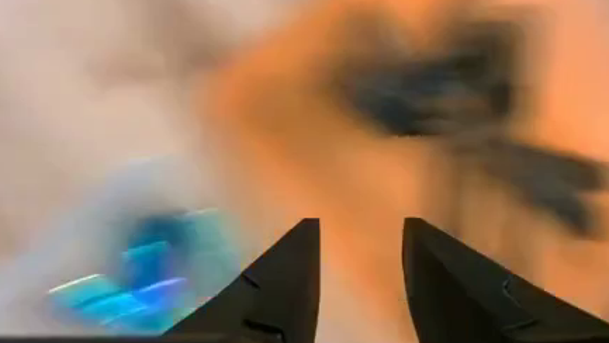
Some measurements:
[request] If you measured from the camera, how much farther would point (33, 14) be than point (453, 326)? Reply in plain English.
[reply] The distance from the camera to point (33, 14) exceeds that to point (453, 326) by 182 millimeters.
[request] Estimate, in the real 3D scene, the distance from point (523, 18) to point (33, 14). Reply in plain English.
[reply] The distance from point (523, 18) to point (33, 14) is 288 millimeters.
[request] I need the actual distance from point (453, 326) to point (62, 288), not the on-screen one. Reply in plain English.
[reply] The estimated distance from point (62, 288) to point (453, 326) is 251 millimeters.
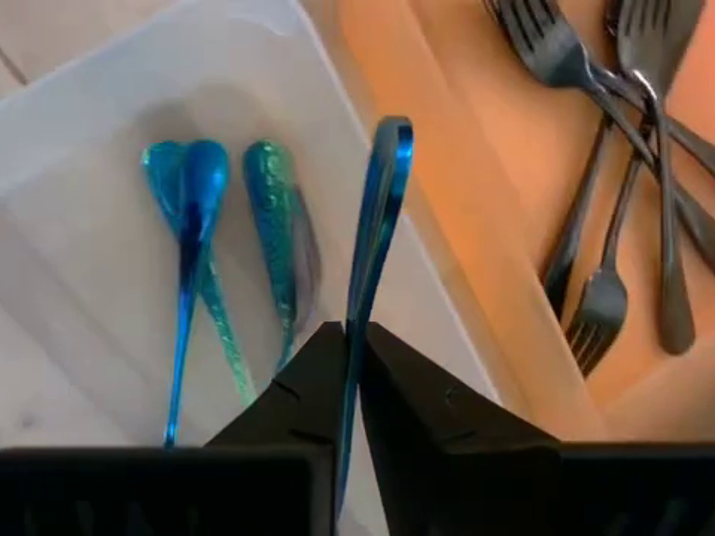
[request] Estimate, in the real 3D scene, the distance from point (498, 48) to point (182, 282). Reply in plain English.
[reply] The distance from point (498, 48) to point (182, 282) is 161 millimeters.
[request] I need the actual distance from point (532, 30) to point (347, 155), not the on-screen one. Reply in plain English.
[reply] The estimated distance from point (347, 155) to point (532, 30) is 89 millimeters.
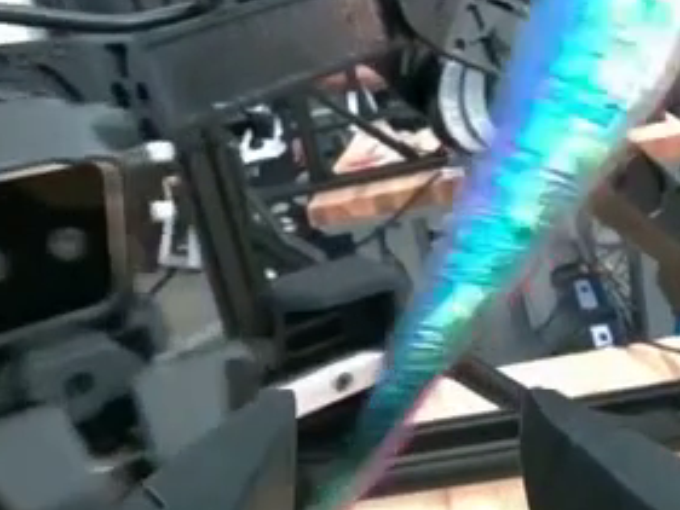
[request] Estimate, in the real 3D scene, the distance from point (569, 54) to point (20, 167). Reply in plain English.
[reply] The distance from point (569, 54) to point (20, 167) is 125 millimeters.
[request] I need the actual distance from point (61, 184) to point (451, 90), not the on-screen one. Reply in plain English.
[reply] The estimated distance from point (451, 90) to point (61, 184) is 253 millimeters.
